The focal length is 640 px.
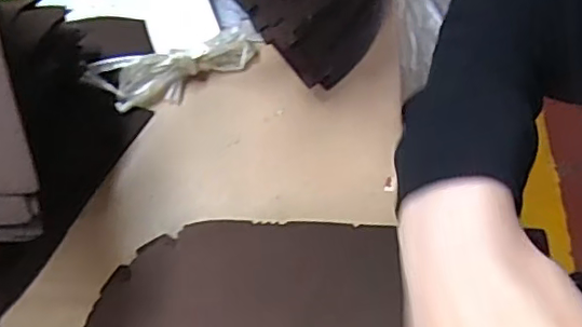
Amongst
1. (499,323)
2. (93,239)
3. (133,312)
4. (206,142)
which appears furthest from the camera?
(206,142)

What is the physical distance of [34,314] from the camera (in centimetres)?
37.9

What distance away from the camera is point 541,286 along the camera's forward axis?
0.775 ft

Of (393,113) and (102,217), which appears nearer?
(102,217)

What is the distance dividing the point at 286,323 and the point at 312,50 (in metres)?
0.188

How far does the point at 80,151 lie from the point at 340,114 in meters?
0.184

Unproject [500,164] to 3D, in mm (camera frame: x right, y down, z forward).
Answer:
(94, 0, 292)

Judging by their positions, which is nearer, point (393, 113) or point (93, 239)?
point (93, 239)

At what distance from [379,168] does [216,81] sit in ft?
0.462

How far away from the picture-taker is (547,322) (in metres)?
0.226

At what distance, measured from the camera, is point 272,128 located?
0.451 meters

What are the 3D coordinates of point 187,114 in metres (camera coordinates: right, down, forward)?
(-0.075, -0.035, 0.458)

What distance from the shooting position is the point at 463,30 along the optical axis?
1.104 feet

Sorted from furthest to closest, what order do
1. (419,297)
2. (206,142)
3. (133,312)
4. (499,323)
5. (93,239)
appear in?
(206,142)
(93,239)
(133,312)
(419,297)
(499,323)

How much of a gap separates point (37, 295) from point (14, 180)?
0.142m

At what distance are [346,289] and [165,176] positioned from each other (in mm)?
153

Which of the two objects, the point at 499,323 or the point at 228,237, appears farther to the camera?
the point at 228,237

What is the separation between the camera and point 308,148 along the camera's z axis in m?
0.446

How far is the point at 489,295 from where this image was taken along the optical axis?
9.48 inches

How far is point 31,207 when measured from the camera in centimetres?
26.9

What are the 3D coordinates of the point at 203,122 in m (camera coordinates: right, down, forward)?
(-0.063, -0.029, 0.455)

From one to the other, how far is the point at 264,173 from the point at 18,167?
0.187m

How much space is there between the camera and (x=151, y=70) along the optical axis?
46.6 centimetres
